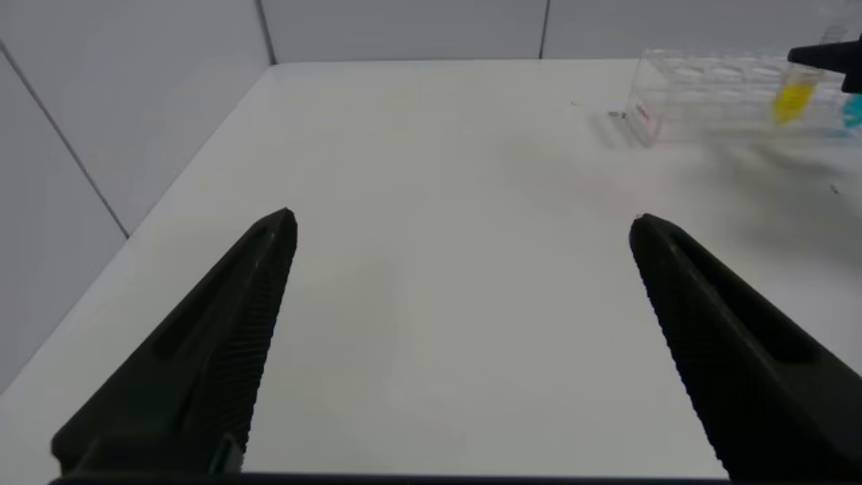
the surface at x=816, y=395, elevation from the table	17.6 cm
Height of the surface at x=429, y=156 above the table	0.0 cm
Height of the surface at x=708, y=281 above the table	17.0 cm
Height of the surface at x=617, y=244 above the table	0.0 cm
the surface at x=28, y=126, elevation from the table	11.2 cm
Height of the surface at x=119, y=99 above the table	9.2 cm
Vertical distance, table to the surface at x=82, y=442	18.1 cm
